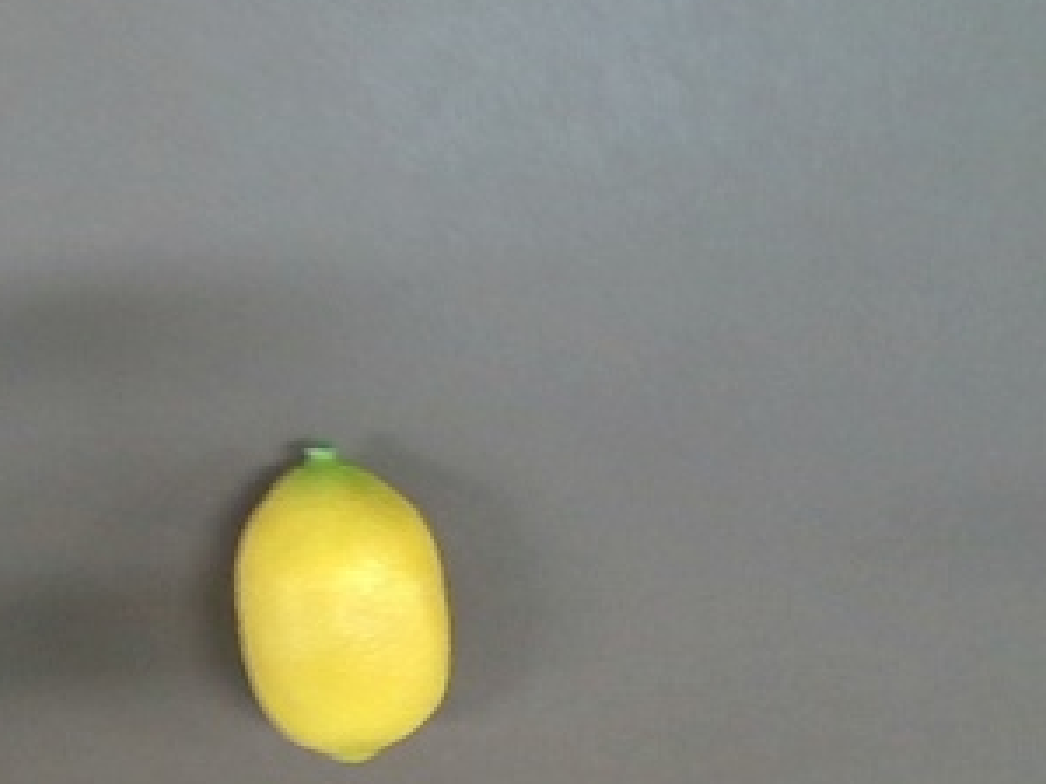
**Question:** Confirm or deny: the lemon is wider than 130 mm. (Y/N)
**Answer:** N.

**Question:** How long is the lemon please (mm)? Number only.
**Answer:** 94

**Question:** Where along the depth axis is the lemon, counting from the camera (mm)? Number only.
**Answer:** 378

